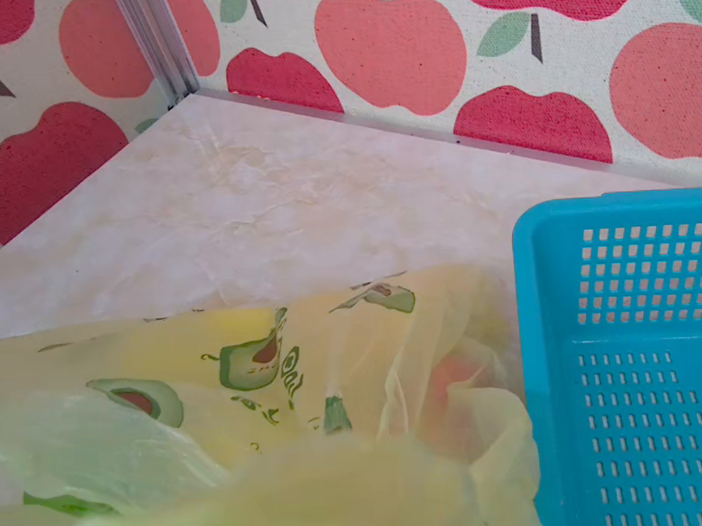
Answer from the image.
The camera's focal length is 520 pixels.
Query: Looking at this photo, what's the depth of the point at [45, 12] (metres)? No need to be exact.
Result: It's about 0.65 m away.
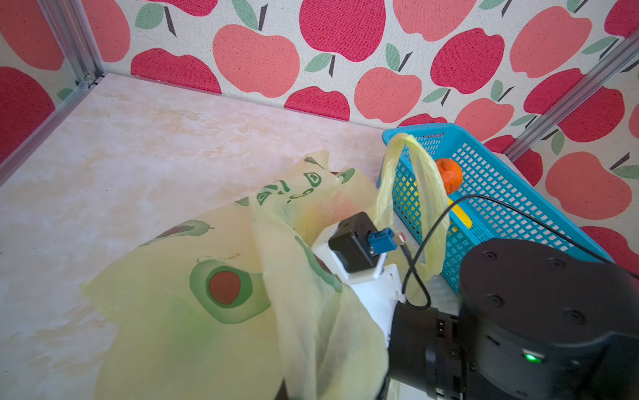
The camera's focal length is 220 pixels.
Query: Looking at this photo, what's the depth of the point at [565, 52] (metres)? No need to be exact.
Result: It's about 0.56 m away.
